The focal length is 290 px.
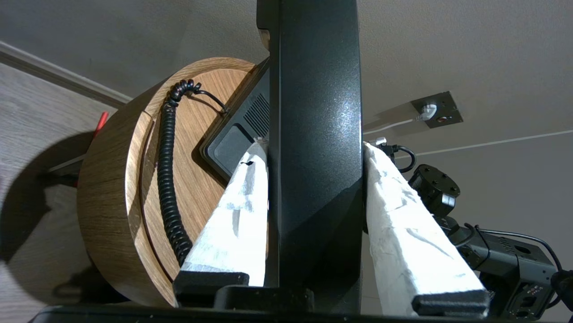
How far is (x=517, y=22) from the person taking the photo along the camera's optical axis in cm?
51.3

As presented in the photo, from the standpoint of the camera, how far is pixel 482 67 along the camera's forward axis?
63.0 cm

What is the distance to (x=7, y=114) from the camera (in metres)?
0.709

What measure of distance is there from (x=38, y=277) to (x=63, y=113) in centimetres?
42.8

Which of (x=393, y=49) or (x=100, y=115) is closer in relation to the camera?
(x=393, y=49)

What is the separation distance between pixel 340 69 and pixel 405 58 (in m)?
0.580

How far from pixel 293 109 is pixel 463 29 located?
22.69 inches

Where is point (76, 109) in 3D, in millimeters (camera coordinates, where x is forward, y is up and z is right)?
(819, 155, -601)

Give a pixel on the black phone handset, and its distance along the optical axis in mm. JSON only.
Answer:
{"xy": [313, 111], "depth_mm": 99}

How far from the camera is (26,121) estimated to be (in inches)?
28.90

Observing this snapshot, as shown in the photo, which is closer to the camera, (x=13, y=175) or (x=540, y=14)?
(x=540, y=14)

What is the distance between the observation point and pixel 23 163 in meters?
0.724

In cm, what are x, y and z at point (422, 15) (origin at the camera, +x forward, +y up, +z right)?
(49.7, 25.4, 22.8)

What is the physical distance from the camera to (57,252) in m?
0.756

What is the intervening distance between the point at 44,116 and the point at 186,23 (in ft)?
1.768

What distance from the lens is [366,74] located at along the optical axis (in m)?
0.658

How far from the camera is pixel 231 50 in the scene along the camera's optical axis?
0.580 meters

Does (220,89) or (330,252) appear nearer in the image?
(330,252)
